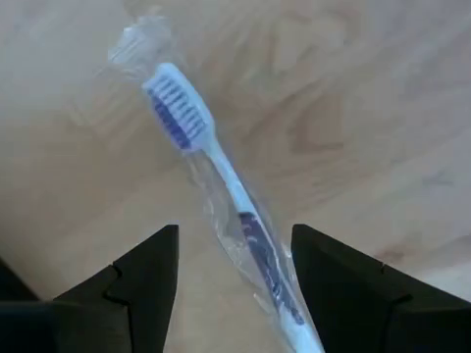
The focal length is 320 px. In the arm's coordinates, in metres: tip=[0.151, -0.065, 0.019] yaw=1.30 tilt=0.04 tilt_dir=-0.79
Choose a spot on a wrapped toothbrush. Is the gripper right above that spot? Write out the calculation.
Wrapped toothbrush: at (217, 181)
Where the gripper would land: (229, 197)
Offset right in the picture ≈ -0.005 m
Offset up in the picture ≈ 0.007 m
Picture right, in the arm's axes = (cos(yaw), sin(yaw)) = (cos(1.30), sin(1.30)) = (0.267, 0.964)
Picture up, in the arm's axes = (-sin(yaw), cos(yaw)) = (-0.964, 0.267)
Move = offset right × picture right + offset up × picture up = -0.005 × (0.267, 0.964) + 0.007 × (-0.964, 0.267) = (-0.008, -0.003) m
Goal = tip + move = (0.151, -0.065) + (-0.008, -0.003) = (0.143, -0.068) m
Distance to move = √((-0.008)² + (-0.003)²) = 0.009 m
Lined up (within 0.02 m)? 0.009 < 0.02, so yes
